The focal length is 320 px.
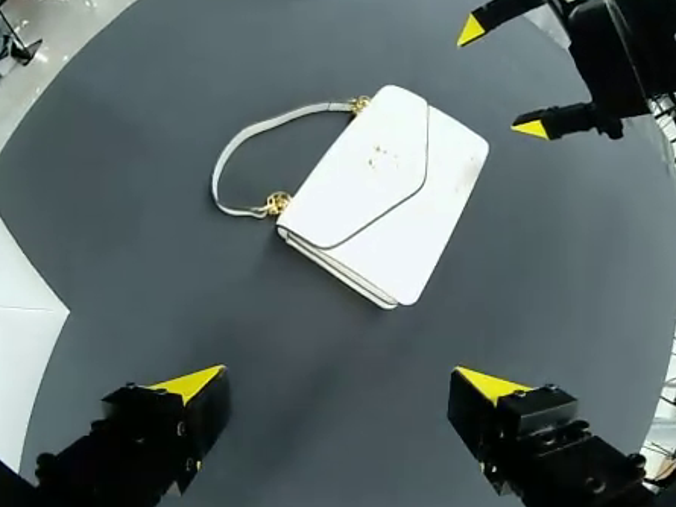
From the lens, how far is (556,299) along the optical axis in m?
0.36

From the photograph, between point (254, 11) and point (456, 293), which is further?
point (254, 11)

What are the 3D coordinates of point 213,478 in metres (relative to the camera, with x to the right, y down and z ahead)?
(-0.129, 0.230, 0.252)

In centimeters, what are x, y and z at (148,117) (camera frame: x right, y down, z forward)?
(-22.8, -16.6, 31.4)

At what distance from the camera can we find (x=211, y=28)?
0.35 meters

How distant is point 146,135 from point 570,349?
24.04 inches

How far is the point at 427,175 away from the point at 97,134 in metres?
0.39

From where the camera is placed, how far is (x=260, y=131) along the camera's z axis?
0.33m

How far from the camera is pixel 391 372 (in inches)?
12.00

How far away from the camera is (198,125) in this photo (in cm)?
32.2

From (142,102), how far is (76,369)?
326 mm

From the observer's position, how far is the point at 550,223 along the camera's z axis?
377mm

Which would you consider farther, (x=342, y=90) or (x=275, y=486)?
(x=342, y=90)

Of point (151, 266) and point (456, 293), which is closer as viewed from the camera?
point (151, 266)

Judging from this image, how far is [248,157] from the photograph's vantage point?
32.4 cm

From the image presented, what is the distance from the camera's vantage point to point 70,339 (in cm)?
25.2

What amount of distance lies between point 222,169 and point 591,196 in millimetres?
552

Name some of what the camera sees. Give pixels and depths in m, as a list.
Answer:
- bag (386, 192): 0.276 m
